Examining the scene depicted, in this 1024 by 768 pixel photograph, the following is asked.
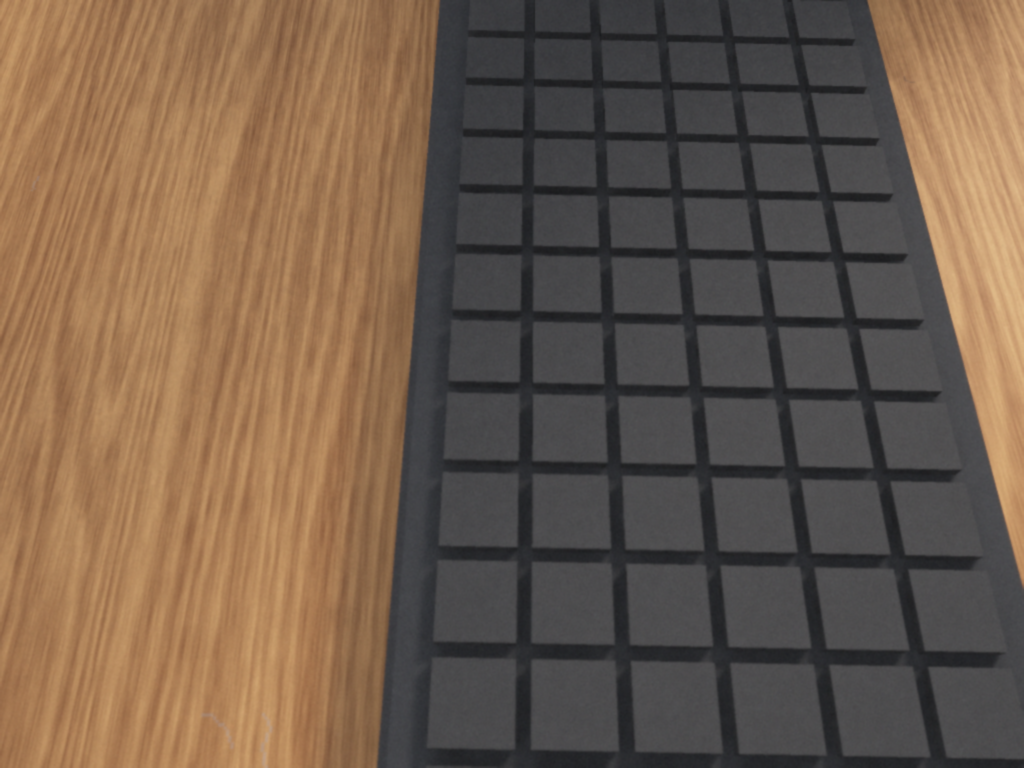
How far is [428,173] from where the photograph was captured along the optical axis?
226 millimetres

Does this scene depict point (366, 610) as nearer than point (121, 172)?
Yes

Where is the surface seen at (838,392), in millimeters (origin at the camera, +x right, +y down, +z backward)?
(74, 2, -195)

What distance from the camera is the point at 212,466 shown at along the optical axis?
200mm

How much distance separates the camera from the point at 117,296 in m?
0.222

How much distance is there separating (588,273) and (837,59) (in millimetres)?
104

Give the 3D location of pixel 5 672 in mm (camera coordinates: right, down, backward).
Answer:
(-105, 60, -178)

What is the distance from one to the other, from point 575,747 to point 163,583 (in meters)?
0.095

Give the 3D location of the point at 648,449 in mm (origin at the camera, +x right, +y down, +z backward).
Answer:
(29, 14, -185)

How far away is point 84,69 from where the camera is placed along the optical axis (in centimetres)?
26.0

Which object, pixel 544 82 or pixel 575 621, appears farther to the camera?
pixel 544 82

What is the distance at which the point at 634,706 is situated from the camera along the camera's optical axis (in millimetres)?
161

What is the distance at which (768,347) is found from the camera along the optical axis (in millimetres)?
201

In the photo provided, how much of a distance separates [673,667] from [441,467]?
62 millimetres

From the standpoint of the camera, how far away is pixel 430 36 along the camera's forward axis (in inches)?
10.60

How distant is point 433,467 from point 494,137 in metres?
0.096

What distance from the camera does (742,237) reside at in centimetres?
21.3

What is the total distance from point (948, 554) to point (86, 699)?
0.585 feet

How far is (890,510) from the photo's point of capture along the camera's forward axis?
182mm

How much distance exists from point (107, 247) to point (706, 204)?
0.158m

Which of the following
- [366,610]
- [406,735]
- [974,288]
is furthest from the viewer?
[974,288]

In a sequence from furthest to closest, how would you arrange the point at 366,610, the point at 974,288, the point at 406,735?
1. the point at 974,288
2. the point at 366,610
3. the point at 406,735
